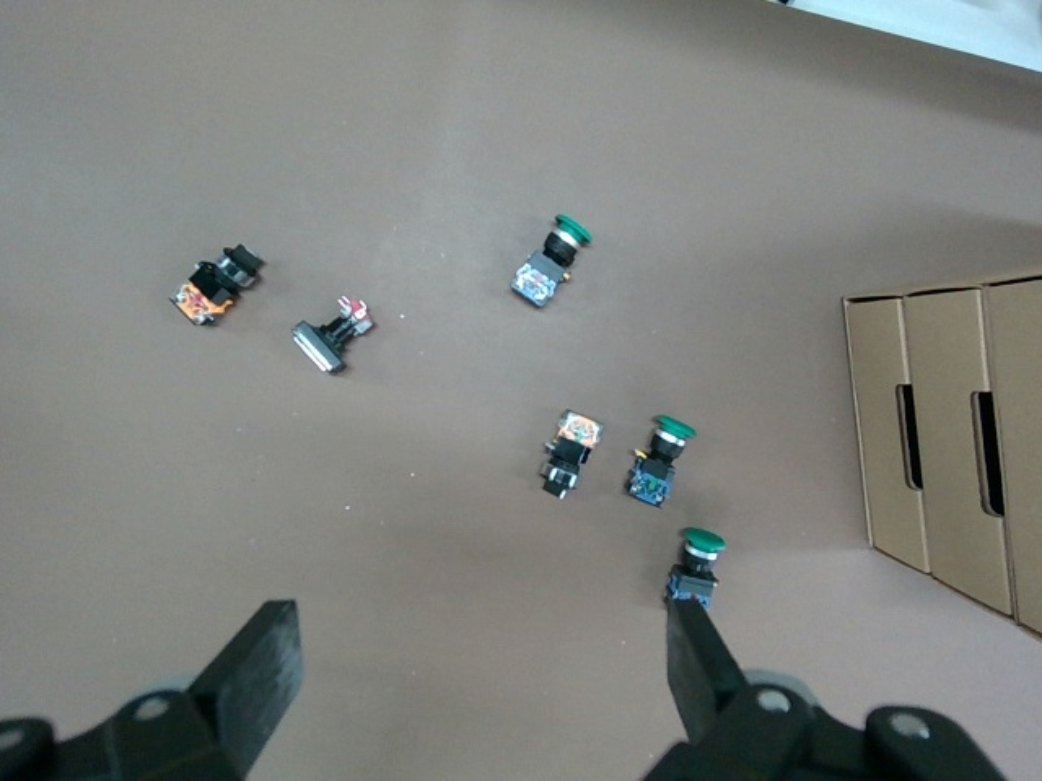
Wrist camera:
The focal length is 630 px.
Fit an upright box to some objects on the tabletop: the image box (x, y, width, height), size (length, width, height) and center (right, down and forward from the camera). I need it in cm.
- small toy robot: [171, 244, 91, 81], [7.7, 4.0, 2.9], [-26.3, -9.4, 55.3] cm
- small toy robot: [293, 296, 81, 78], [6.4, 5.2, 3.0], [-15.9, -5.0, 55.8] cm
- small toy robot: [511, 215, 80, 93], [7.9, 3.8, 2.5], [2.7, -11.4, 56.3] cm
- small toy robot: [541, 410, 61, 90], [7.5, 3.9, 2.4], [4.1, 5.8, 57.4] cm
- small toy robot: [628, 415, 69, 93], [7.9, 3.7, 2.5], [12.5, 6.3, 57.6] cm

